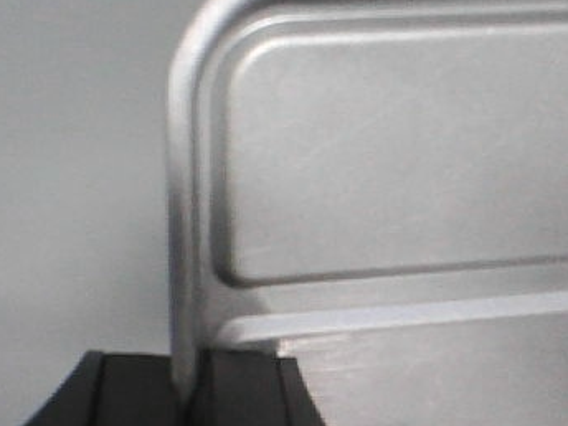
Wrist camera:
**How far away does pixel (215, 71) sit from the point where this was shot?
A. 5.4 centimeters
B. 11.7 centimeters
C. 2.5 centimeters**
B

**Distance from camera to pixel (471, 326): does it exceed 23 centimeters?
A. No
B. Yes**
A

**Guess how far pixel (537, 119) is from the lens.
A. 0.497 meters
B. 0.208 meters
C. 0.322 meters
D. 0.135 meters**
D

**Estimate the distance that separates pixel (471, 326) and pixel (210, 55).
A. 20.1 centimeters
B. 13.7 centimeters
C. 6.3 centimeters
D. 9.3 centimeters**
C

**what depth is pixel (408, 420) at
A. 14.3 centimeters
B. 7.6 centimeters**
A

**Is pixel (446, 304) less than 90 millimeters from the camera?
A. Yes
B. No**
B

